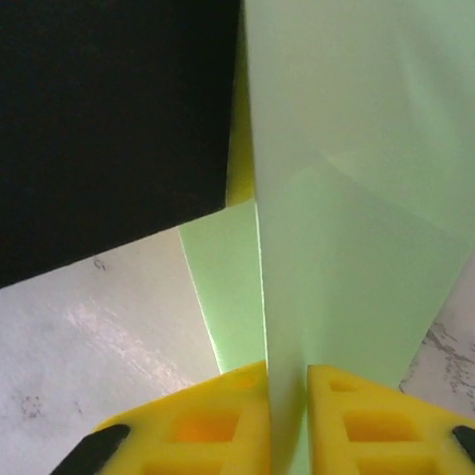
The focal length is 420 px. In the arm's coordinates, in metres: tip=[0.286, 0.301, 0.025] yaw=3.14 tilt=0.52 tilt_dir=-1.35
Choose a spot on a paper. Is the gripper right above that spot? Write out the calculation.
Paper: pixel (377, 122)
Spot straight below the gripper: (293, 384)
Gap right in the picture ≈ 0.020 m
Gap up in the picture ≈ 0.061 m
Picture right, in the arm's axes = (cos(yaw), sin(yaw)) = (cos(3.14), sin(3.14)) = (-1.000, 0.002)
Picture up, in the arm's axes = (-sin(yaw), cos(yaw)) = (-0.002, -1.000)
Move = gap right · picture right + gap up · picture up = 0.020 · (-1.000, 0.002) + 0.061 · (-0.002, -1.000) = (-0.020, -0.061) m
New position = tip + move = (0.286, 0.301) + (-0.020, -0.061) = (0.266, 0.240) m
Length of the move = √((-0.020)² + (-0.061)²) = 0.064 m
Lined up (within 0.02 m)? 0.064 ≥ 0.02, so no
